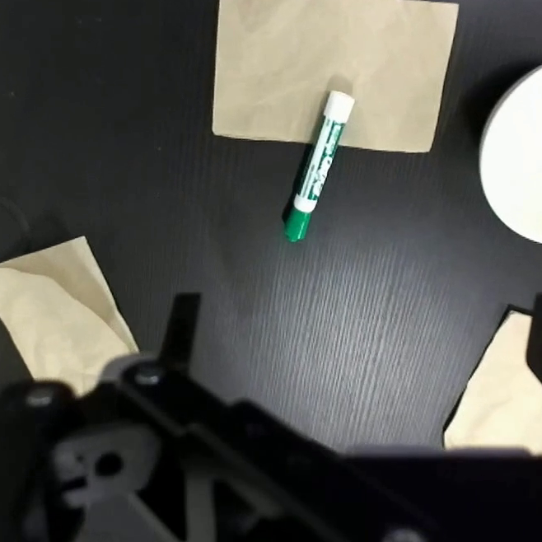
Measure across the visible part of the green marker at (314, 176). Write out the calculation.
True size ≈ 12.2 cm
Opposite edges: (292, 241), (343, 93)
Apparent size = √((343 - 292)² + (241 - 93)²) = 157 px
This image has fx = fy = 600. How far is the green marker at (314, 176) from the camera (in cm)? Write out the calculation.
Depth = focal length · true size / apparent size = 600 · 12.2 / 157 = 46.6 cm
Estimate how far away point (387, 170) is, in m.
0.464
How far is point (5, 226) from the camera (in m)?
0.504
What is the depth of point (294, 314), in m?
0.522
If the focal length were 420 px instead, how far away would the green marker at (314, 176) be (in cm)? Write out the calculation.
Depth = focal length · true size / apparent size = 420 · 12.2 / 157 = 32.6 cm
